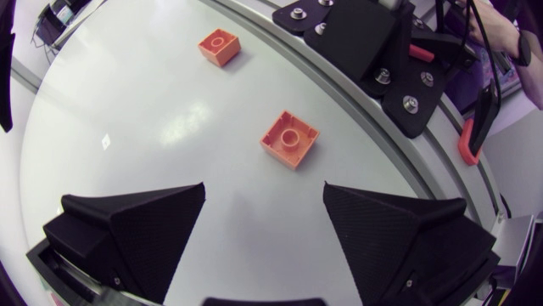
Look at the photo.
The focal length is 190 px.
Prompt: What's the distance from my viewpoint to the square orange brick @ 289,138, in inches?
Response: It's roughly 5.7 in from the lens.

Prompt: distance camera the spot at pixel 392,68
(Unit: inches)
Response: It's 4.4 in away.

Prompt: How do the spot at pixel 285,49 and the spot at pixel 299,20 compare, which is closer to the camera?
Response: That would be the spot at pixel 299,20.

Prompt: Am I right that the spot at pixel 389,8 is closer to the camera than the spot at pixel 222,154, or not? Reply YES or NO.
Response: YES.

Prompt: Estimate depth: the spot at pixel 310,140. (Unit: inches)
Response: Its depth is about 5.7 in.

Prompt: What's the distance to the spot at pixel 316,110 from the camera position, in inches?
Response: That's 6.5 in.

